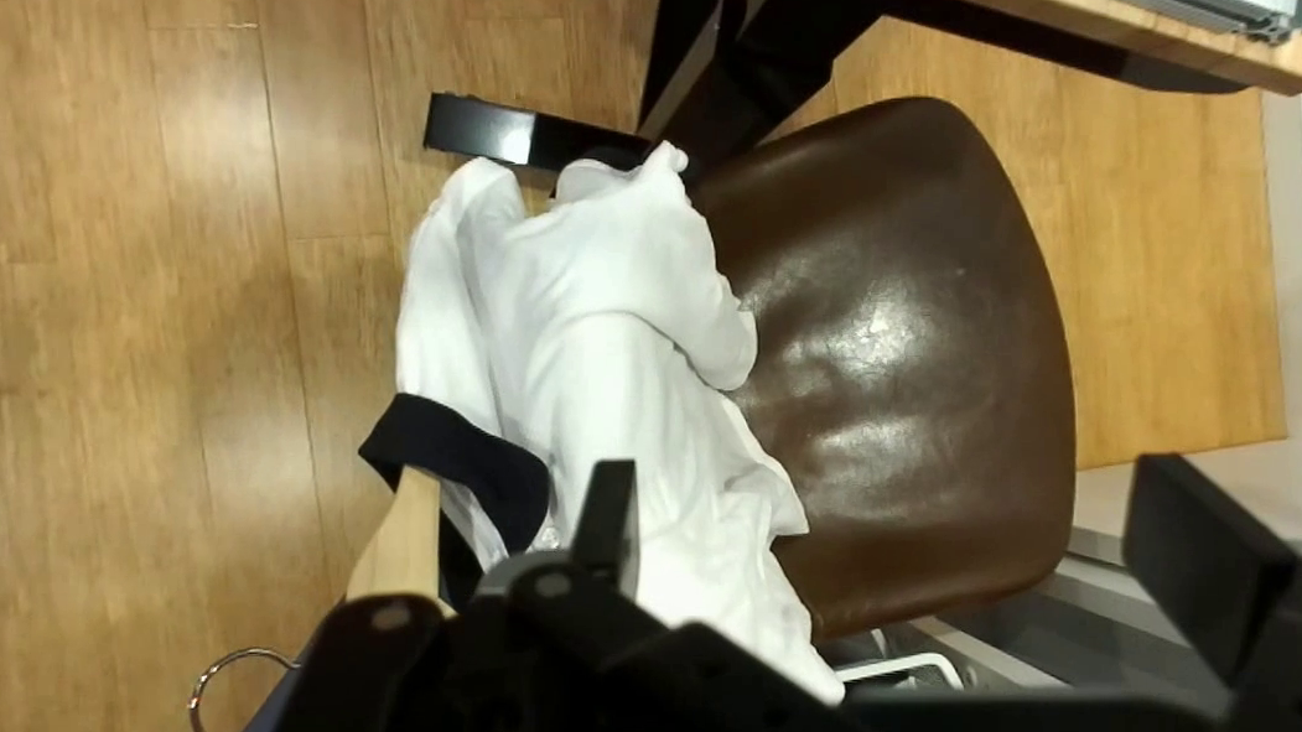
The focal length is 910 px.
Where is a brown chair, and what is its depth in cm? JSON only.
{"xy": [901, 363], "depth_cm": 97.2}
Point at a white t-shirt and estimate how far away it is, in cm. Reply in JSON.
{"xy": [615, 338], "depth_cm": 49.8}
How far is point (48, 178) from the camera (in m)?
1.188
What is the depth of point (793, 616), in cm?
65.2
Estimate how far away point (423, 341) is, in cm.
51.7
